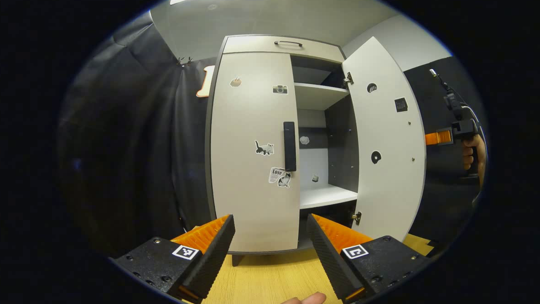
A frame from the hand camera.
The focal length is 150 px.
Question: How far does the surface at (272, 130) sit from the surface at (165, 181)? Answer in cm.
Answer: They're about 74.5cm apart.

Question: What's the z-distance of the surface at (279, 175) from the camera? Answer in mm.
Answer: Roughly 412mm from the viewpoint.

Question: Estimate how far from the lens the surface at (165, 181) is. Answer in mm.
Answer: Its depth is about 699mm.

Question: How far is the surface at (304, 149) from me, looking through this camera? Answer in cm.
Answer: It's 74.0cm away.

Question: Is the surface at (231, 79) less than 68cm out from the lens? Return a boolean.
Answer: true

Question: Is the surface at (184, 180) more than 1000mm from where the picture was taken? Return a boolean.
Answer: false

